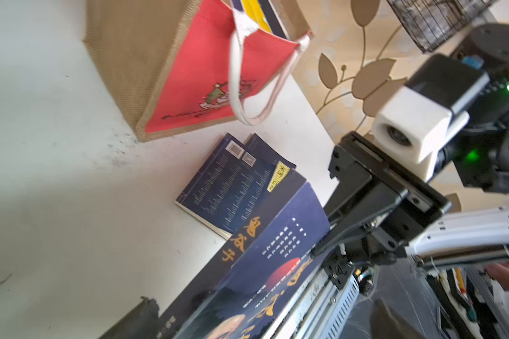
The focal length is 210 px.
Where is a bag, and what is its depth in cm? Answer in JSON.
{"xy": [168, 49], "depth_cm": 24.9}
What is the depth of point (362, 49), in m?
0.638
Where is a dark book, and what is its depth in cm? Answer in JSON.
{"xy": [223, 192], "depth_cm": 39.0}
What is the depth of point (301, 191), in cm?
12.3
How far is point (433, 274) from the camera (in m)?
0.709
